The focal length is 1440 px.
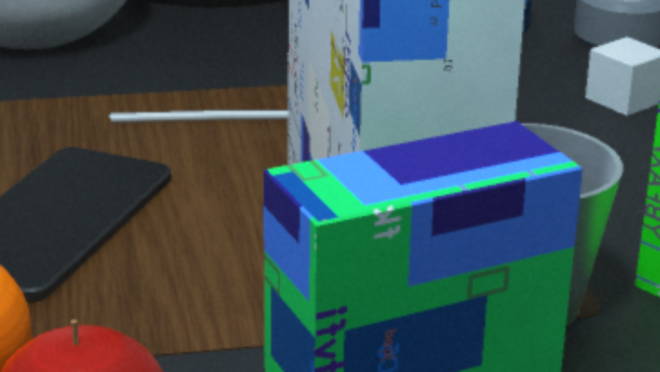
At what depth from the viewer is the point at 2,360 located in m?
0.60

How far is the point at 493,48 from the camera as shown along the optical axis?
1.655ft

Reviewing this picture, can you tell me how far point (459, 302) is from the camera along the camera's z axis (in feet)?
1.45

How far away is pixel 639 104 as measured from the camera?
92.0 cm

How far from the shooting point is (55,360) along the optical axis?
0.55 meters
